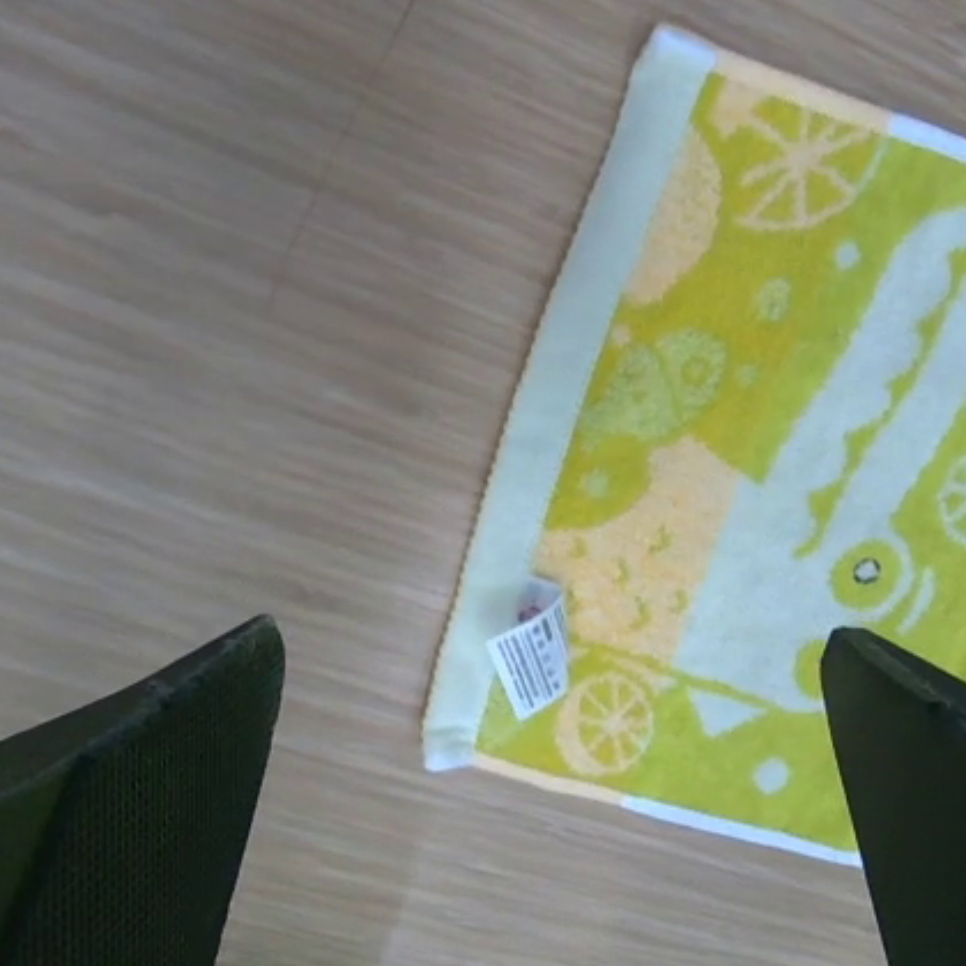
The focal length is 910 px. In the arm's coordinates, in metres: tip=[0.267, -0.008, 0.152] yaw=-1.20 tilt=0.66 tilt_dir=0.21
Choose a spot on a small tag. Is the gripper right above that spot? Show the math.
Small tag: at (530, 656)
Going straight down, the gripper lands at: (507, 492)
Offset right in the image ≈ 0.005 m
Offset up in the image ≈ -0.049 m
Image right, in the arm's axes = (cos(yaw), sin(yaw)) = (cos(-1.20), sin(-1.20)) = (0.362, -0.932)
Image up, in the arm's axes = (-sin(yaw), cos(yaw)) = (0.932, 0.362)
Move = offset right * image right + offset up * image up = 0.005 * (0.362, -0.932) + (-0.049) * (0.932, 0.362) = (-0.044, -0.022) m
Target = tip + move = (0.267, -0.008) + (-0.044, -0.022) = (0.223, -0.030) m
Length of the move = sqrt((-0.044)^2 + (-0.022)^2) = 0.049 m
Lined up (within 0.02 m)? 0.049 >= 0.02, so no
